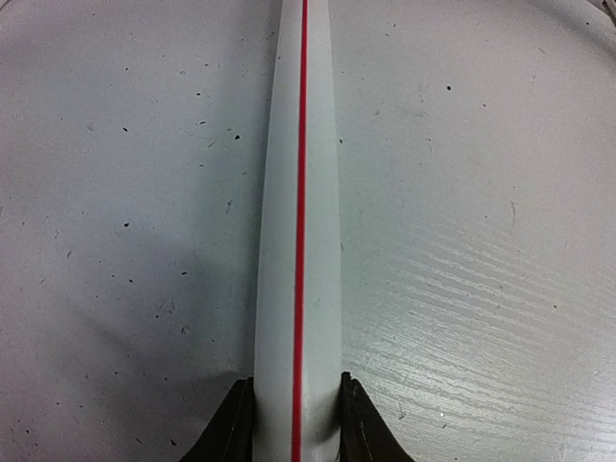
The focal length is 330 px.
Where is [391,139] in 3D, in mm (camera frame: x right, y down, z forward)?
(39, -36, 132)

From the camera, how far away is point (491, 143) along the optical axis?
0.132 metres

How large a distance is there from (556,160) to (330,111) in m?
0.119

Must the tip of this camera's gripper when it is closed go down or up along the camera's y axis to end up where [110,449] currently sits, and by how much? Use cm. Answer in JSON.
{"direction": "down", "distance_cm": 3.0}

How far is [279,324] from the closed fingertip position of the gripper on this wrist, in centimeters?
2.3

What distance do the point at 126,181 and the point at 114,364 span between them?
74 mm

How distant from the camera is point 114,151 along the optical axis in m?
0.131

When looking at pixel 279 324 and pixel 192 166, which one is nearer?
pixel 279 324

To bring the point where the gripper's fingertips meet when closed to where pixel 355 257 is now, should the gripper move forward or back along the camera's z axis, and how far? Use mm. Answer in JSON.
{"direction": "forward", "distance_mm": 20}

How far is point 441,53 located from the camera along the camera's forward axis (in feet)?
0.509

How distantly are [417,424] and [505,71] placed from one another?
18.7 cm

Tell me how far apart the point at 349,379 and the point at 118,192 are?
11.4 centimetres

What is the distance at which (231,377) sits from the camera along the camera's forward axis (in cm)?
9.8

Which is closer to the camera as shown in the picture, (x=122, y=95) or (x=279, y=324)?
(x=279, y=324)

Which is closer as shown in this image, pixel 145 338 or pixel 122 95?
pixel 145 338

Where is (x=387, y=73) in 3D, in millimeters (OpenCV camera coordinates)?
(43, -75, 147)

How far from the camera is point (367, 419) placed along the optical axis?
0.072 metres

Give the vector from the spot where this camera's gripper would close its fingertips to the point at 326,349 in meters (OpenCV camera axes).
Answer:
(0.008, -0.014, 0.000)

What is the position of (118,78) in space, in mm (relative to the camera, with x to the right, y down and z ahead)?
(-100, -81, 150)

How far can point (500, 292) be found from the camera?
4.21 inches

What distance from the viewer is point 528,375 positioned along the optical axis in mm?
95

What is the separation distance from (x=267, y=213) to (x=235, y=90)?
0.219 ft

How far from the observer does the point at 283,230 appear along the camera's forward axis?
0.109 m

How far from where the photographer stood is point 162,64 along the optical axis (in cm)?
15.2
